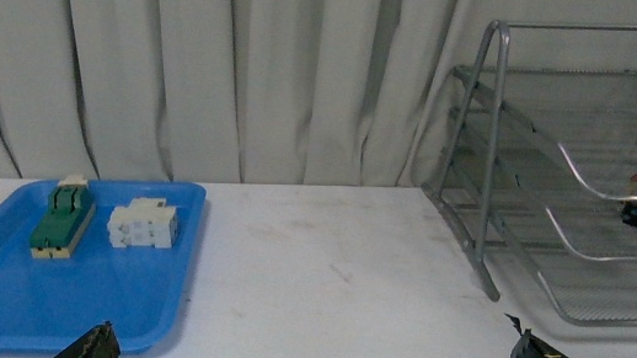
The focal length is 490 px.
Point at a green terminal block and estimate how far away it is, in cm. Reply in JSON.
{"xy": [63, 231], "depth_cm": 57.9}
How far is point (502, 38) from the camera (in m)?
0.487
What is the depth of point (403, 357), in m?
0.453
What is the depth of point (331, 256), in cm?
59.3
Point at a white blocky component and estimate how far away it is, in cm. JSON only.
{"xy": [143, 224], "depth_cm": 58.2}
